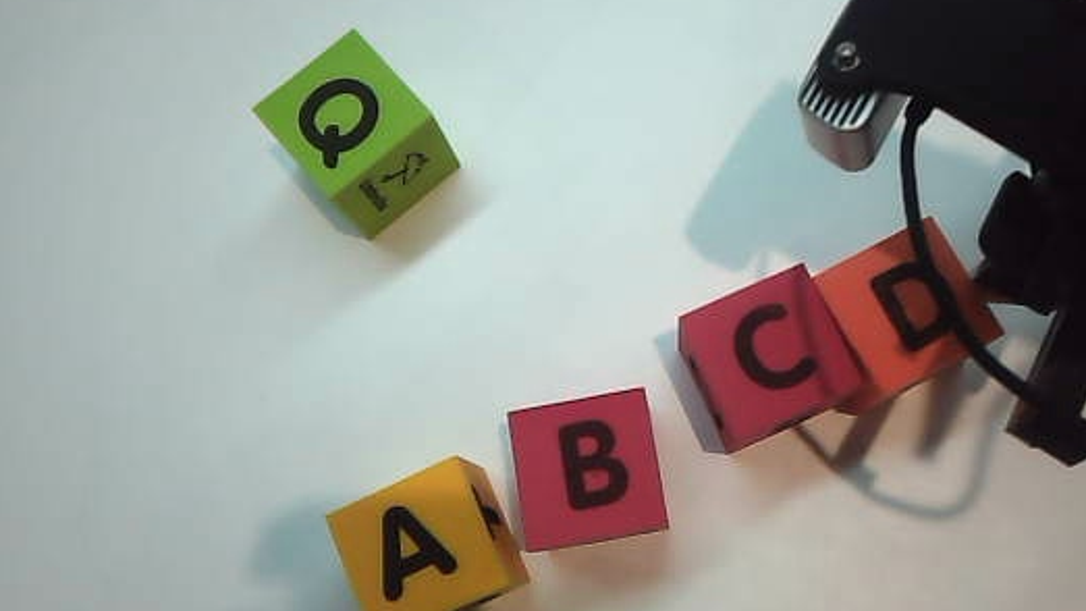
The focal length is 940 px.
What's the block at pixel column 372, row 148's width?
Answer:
approx. 0.068 metres
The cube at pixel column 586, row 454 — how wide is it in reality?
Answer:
approx. 0.050 metres
